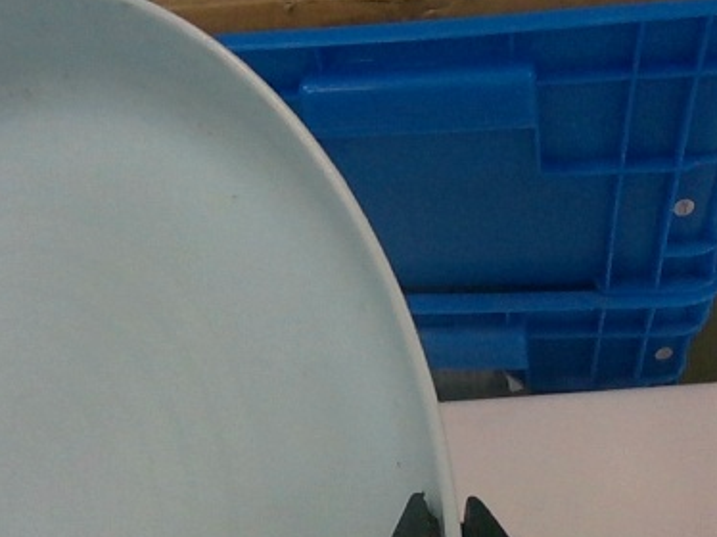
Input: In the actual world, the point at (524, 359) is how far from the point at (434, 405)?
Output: 362 mm.
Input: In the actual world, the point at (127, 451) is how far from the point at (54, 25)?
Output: 69 mm.
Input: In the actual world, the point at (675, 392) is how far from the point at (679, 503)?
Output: 70 mm.
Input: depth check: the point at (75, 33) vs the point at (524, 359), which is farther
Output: The point at (524, 359).
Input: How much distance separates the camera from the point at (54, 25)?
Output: 126 mm.
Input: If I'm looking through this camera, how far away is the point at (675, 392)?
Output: 422 mm.
